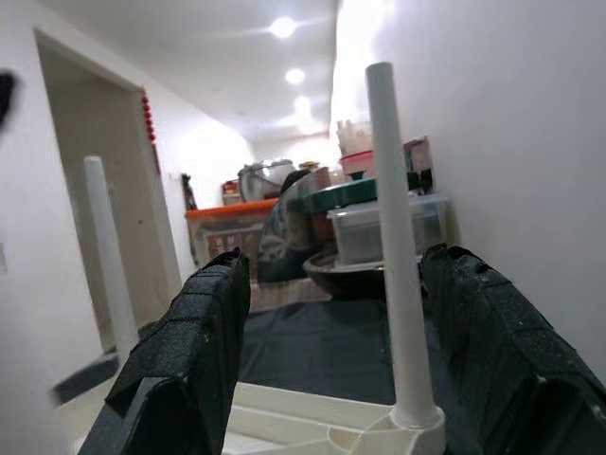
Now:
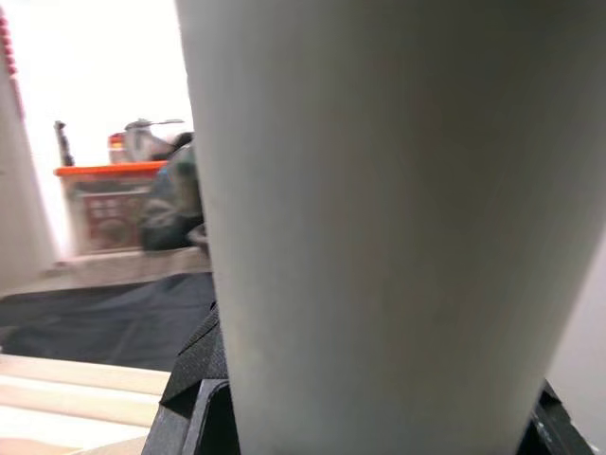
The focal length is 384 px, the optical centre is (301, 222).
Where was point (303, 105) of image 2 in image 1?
out of view
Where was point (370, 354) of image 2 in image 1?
out of view
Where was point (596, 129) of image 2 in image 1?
out of view
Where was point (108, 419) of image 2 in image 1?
[246, 432]
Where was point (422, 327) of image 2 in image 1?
out of view
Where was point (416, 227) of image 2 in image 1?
out of view
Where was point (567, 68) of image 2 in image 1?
out of view
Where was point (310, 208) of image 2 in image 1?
out of view
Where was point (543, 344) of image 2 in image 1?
out of view
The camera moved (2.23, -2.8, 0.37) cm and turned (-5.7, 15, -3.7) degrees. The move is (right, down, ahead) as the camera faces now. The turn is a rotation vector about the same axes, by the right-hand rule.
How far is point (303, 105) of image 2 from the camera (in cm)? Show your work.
Same point in image 1: out of view, so can't triangulate
Estimated depth ~ 4.1 cm
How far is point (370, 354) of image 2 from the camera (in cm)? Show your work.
Same point in image 1: out of view, so can't triangulate
Estimated depth ~ 5.2 cm
